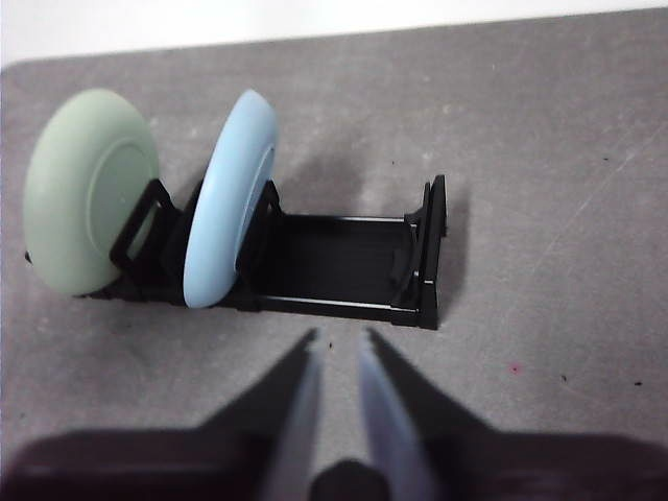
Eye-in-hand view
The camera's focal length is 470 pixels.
[request] Please tell me the depth of the blue plate at 231,199 as seen from the camera.
[reply] approx. 33.9cm
[request] Camera distance of the rack at 334,262?
[reply] approx. 48.0cm
[request] please estimate depth for the green plate at 89,188
[reply] approx. 39.4cm
[request] Does the spot at 290,171 lie beyond 100cm of the camera?
[reply] no
